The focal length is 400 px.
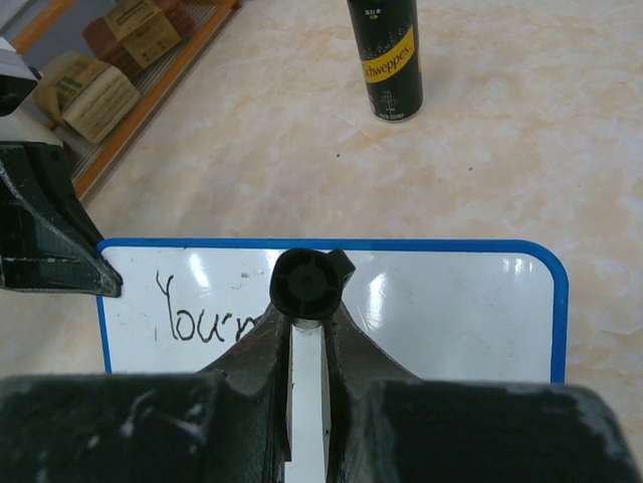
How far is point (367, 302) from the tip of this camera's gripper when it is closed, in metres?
0.070

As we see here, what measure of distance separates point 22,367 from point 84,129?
0.307 m

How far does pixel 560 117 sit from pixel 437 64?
0.149 m

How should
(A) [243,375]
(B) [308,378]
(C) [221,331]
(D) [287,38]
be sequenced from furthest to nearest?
(D) [287,38], (C) [221,331], (B) [308,378], (A) [243,375]

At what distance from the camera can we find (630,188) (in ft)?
1.055

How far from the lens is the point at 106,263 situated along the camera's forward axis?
27.8 cm

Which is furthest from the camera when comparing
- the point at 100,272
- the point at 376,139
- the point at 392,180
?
the point at 376,139

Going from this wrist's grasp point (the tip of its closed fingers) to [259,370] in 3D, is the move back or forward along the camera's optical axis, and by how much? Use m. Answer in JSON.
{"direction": "back", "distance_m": 0.070}

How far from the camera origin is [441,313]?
0.198 metres

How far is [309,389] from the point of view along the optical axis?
0.230m

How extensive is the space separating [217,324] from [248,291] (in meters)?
0.034

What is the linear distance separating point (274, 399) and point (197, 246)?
194 millimetres

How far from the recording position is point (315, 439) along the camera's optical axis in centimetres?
23.3

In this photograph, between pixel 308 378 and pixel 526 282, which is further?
pixel 308 378

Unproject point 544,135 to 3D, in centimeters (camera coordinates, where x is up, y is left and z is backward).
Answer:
(10.3, -21.0, -36.8)

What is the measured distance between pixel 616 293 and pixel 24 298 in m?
0.619

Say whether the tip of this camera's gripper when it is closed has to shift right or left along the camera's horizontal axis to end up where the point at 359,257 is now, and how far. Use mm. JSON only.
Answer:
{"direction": "right", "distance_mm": 24}

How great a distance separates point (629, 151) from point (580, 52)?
0.433ft

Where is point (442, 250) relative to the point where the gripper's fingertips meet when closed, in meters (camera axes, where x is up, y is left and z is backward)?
(0.018, -0.063, -0.045)

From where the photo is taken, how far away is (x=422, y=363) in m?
0.204

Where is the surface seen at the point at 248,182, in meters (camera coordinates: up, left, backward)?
(0.072, 0.084, -0.455)

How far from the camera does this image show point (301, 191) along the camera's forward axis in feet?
1.393

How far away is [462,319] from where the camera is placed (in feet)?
0.637

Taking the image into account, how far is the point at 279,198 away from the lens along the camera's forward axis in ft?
1.409

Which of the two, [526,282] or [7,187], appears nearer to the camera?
[526,282]

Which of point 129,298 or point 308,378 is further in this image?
point 129,298

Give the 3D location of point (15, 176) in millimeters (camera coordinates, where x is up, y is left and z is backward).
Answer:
(46, 204, -259)
